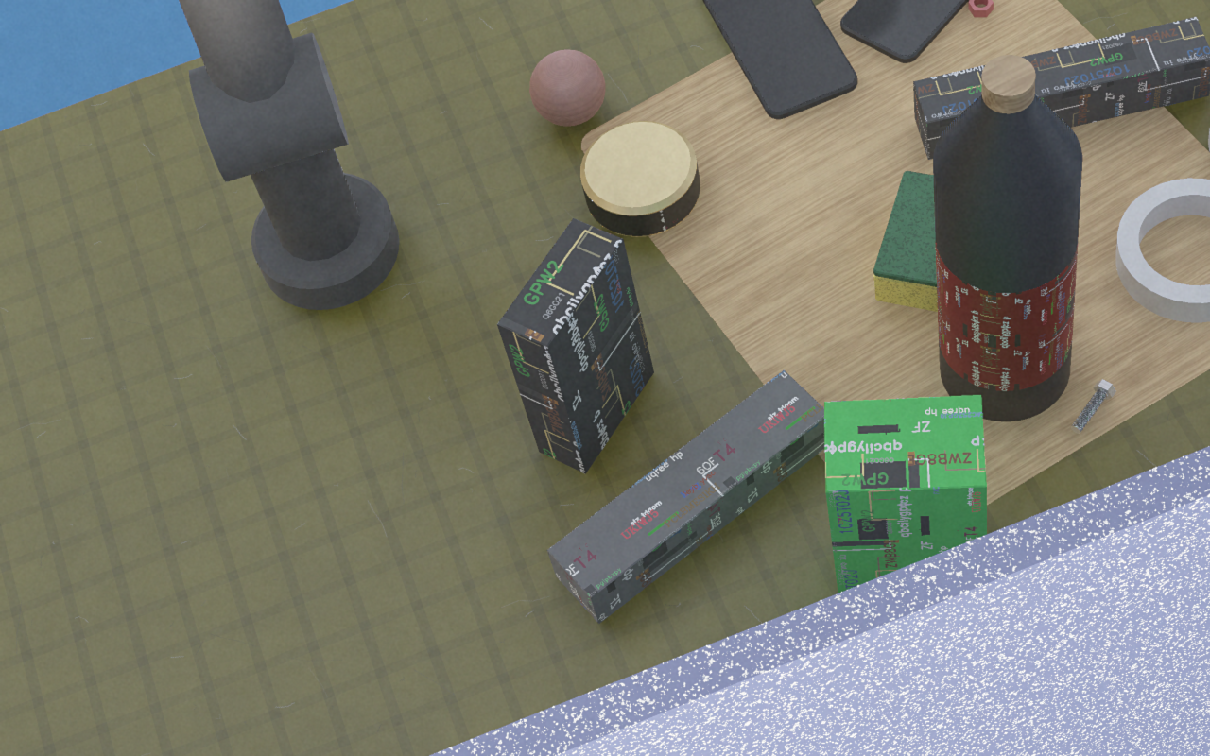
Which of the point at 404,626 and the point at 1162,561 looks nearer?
the point at 1162,561

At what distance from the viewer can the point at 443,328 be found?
1632 mm

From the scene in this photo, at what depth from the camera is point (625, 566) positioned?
1.47m

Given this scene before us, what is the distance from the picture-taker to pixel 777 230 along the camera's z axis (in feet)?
5.37

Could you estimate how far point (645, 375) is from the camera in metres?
1.57

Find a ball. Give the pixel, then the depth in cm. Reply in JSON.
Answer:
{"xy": [567, 88], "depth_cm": 166.8}

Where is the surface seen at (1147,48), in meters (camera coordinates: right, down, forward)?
(0.386, -0.235, 1.620)

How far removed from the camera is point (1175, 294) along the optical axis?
153.2cm

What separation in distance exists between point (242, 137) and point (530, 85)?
26.9cm

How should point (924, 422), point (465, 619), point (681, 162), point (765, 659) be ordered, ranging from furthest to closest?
point (681, 162) > point (465, 619) > point (924, 422) > point (765, 659)

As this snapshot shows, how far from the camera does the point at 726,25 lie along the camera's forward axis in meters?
1.73

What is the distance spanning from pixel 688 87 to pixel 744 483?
14.49 inches

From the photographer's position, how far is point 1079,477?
4.910 ft

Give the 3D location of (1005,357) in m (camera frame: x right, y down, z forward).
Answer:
(0.257, -0.013, 1.458)

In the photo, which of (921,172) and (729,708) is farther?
(921,172)

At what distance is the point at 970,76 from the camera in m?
1.63

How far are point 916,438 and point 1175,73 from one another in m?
0.43

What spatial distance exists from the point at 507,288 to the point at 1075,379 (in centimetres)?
40.8

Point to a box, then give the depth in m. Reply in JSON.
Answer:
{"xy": [902, 481], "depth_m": 1.329}
